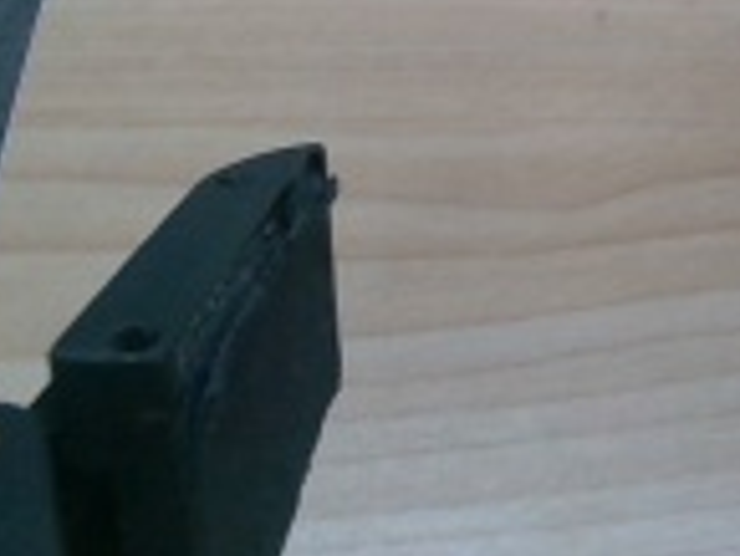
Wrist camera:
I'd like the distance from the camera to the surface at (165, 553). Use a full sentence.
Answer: The surface at (165, 553) is at a depth of 7.5 centimetres.
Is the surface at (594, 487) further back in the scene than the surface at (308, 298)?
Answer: Yes.
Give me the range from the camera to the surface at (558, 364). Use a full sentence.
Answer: The estimated depth of the surface at (558, 364) from the camera is 17.3 centimetres.
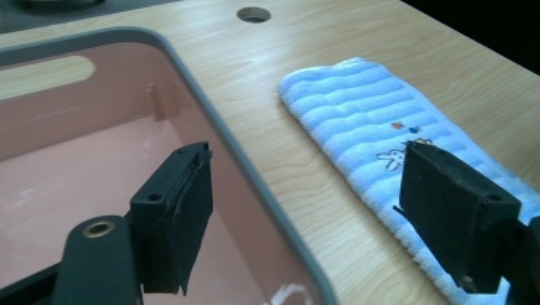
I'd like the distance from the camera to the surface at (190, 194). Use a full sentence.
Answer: The surface at (190, 194) is at a depth of 8.1 centimetres.
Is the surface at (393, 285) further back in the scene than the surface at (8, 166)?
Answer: No.
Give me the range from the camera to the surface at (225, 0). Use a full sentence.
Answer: The estimated depth of the surface at (225, 0) from the camera is 47.9 centimetres.
